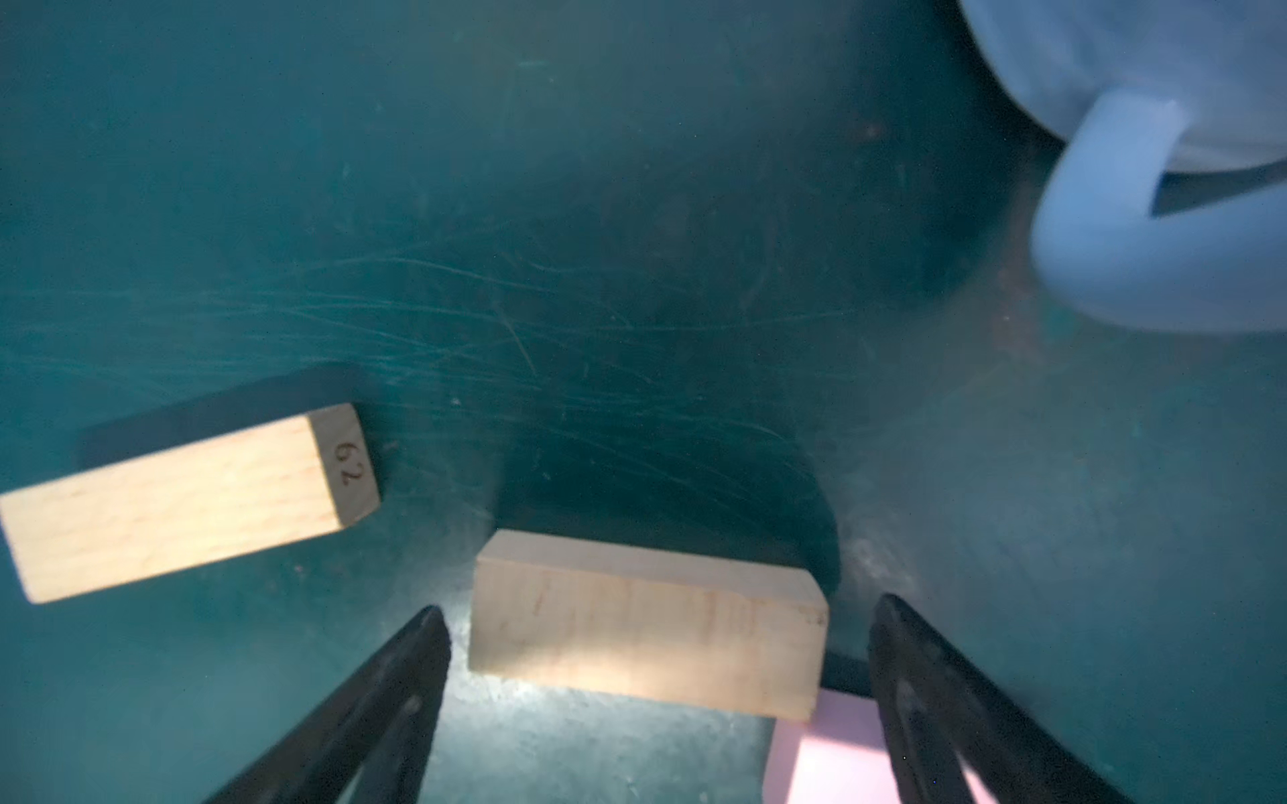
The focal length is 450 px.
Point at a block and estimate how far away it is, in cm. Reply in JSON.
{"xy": [252, 490], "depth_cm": 9.6}
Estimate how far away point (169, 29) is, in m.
0.103
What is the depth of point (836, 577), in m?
0.108
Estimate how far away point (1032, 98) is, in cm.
8.9
